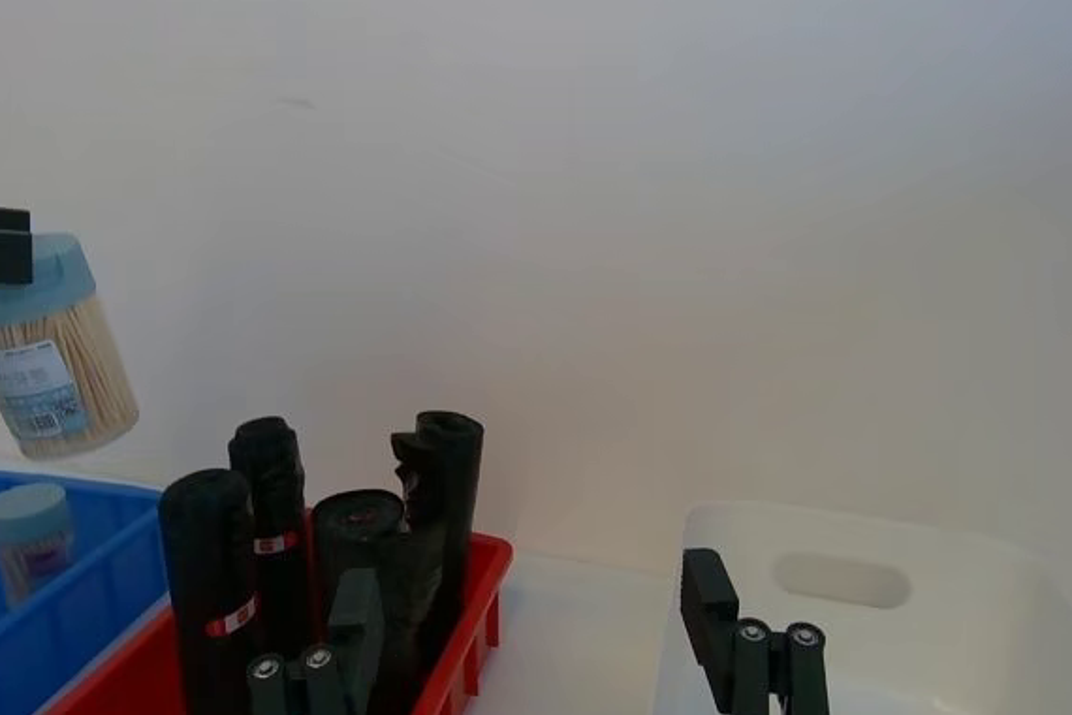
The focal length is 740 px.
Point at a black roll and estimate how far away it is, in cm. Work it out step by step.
Location: (205, 520)
Endpoints: (175, 618), (255, 610)
Span in pixels = √((255 − 175)² + (618 − 610)²) = 80 px
Physical span ≈ 4.0 cm
Depth = focal length × physical span / span in pixels = 740 × 4.0 / 80 = 37.0 cm
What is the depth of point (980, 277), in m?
0.46
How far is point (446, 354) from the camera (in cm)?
58.5
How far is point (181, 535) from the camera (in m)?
0.36
